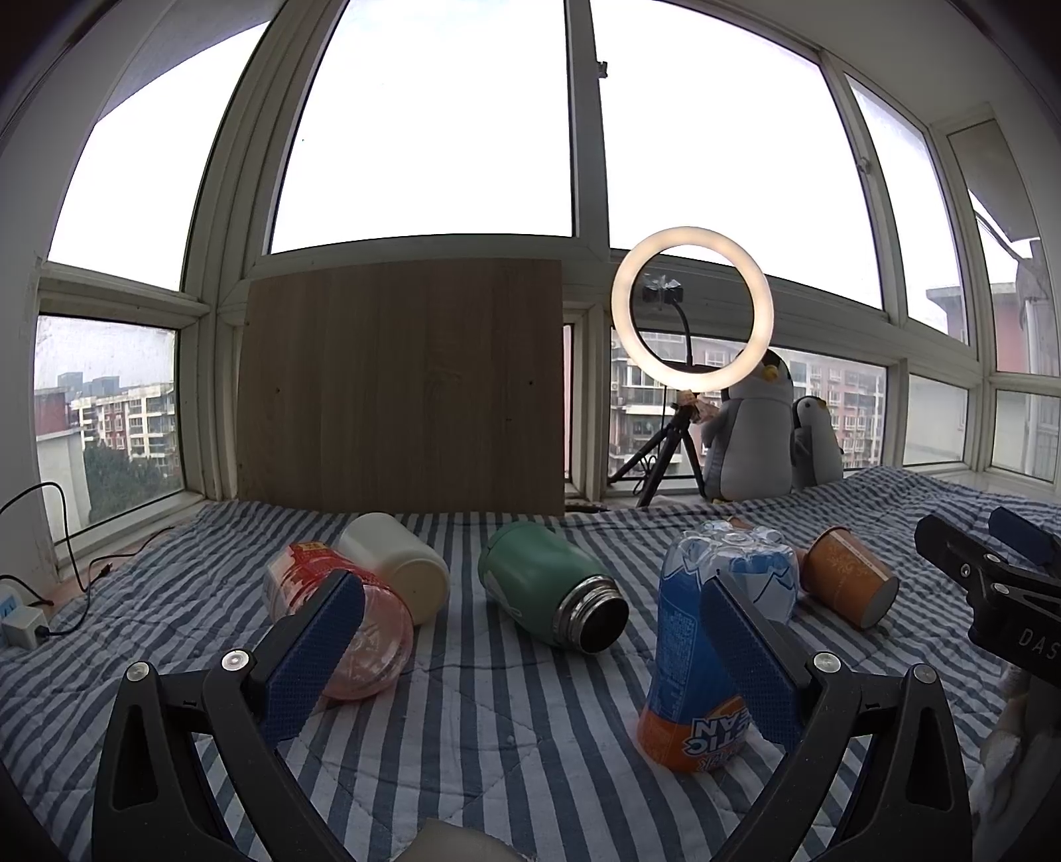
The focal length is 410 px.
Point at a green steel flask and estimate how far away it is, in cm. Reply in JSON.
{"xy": [544, 584], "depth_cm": 27.1}
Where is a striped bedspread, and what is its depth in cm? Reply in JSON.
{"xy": [503, 742], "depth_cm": 18.2}
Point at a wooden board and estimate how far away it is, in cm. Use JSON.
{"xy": [397, 384], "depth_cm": 57.9}
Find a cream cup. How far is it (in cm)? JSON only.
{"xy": [404, 564], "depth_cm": 28.3}
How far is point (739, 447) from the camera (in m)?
0.644
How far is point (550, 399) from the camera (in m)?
0.602
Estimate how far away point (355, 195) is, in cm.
59.0
